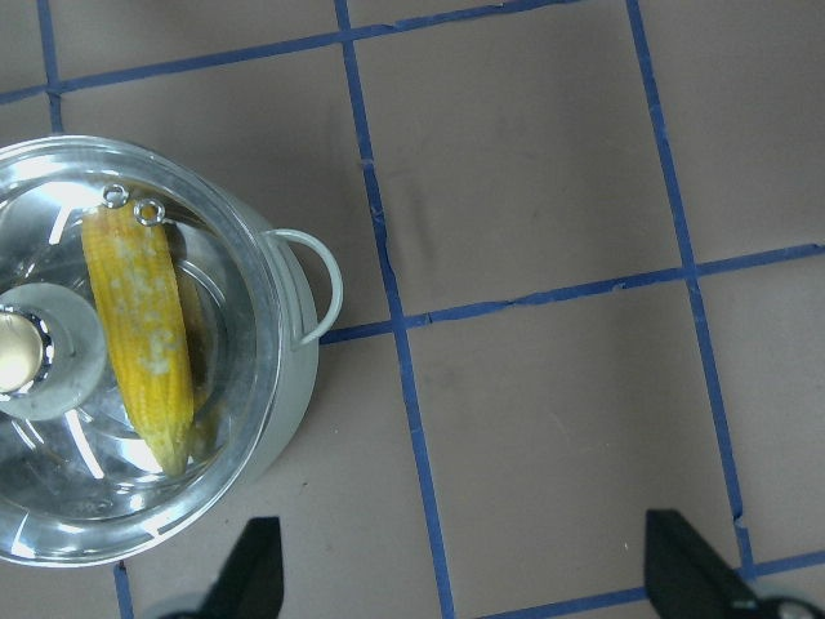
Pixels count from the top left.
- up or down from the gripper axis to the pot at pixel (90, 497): Down.
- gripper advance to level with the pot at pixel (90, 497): 21 cm.
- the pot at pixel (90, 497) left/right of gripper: Left.
